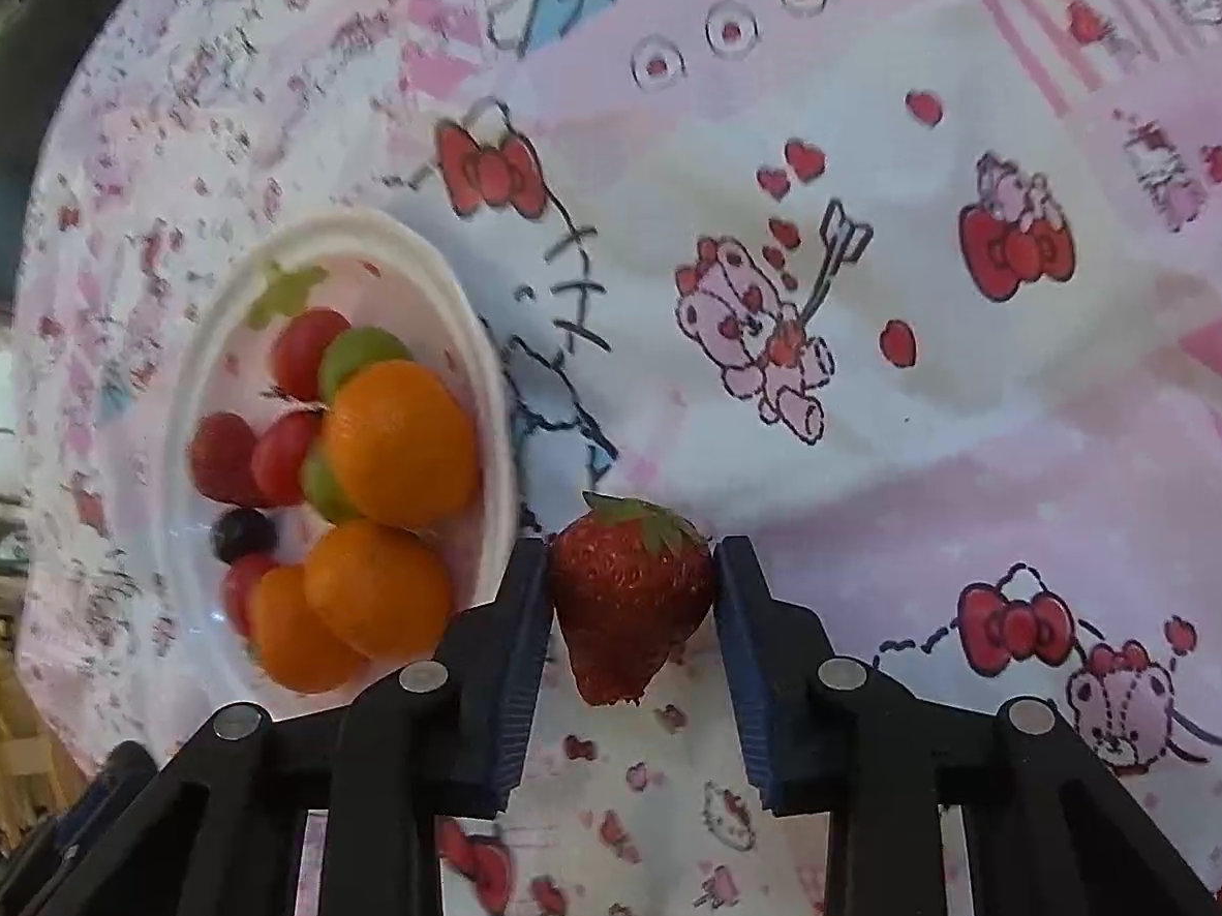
Prompt: The strawberry at (633, 577) width in millimeters? No need to be exact.
Response: Approx. 29 millimetres

Prompt: how far apart the white plate at (391, 278) and the pink cartoon-cat bedsheet at (937, 153)
[millimeters] No need to be exact.
Response: Approx. 161 millimetres

Prompt: Which is more close to camera, the white plate or the pink cartoon-cat bedsheet?
Response: The pink cartoon-cat bedsheet

